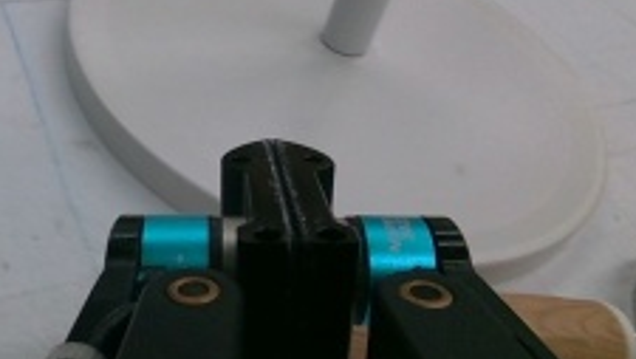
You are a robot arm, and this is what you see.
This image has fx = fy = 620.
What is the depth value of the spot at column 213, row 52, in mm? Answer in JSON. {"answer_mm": 217}
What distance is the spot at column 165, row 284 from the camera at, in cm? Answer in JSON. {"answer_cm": 6.8}
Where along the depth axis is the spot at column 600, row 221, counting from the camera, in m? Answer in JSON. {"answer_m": 0.239}
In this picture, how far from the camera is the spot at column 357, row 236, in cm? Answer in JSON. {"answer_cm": 7.7}
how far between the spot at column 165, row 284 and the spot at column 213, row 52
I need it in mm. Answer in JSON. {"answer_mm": 162}
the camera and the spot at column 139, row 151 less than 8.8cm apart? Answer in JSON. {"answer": false}
